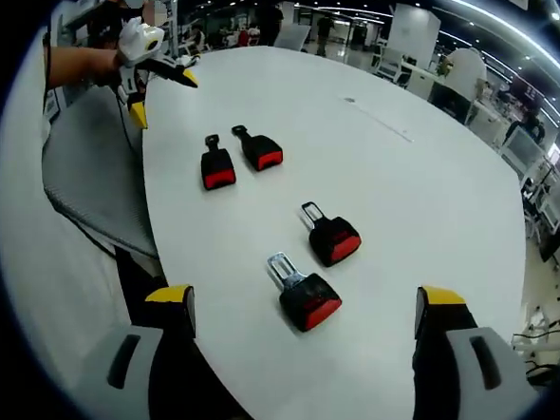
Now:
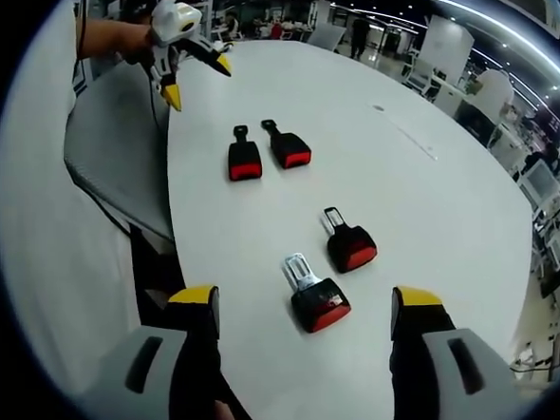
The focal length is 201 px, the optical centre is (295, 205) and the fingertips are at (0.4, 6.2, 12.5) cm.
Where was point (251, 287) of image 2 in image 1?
[236, 292]
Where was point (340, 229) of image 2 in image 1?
[320, 223]
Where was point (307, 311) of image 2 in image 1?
[298, 309]
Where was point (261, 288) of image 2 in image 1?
[246, 290]
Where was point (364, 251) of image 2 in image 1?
[347, 241]
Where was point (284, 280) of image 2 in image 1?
[269, 281]
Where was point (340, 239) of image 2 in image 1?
[321, 233]
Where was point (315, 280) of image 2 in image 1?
[301, 277]
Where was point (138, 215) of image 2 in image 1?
[121, 236]
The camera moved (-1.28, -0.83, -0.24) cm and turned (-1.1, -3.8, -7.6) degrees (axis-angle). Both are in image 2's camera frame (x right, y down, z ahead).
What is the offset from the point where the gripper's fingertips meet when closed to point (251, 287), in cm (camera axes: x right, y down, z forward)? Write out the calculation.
Match in image 1: (236, 292)
Lens distortion: too large to triangulate
Depth by eye ≈ 20.5 cm
Right of the camera ≈ -4.9 cm
Down from the camera ≈ 9.0 cm
From the fingertips = (right, down, depth) − fingertips = (-4.9, 9.0, 20.5) − (0.4, 6.2, 12.5) = (-5.3, 2.8, 8.0) cm
Between the fingers? no
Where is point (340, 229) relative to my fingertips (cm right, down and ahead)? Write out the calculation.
Match in image 1: (320, 223)
Lens distortion: small
Corrected for the turn = (320, 223) rotated by (1.1, 3.8, 7.6) degrees = (331, 223)
Parallax in x = 331 − 340 = -9 px, too small to triangulate
Depth by eye ≈ 25.0 cm
Right of the camera ≈ 5.7 cm
Down from the camera ≈ 3.1 cm
From the fingertips = (right, down, depth) − fingertips = (5.7, 3.1, 25.0) − (0.4, 6.2, 12.5) = (5.3, -3.1, 12.5) cm
Between the fingers? no
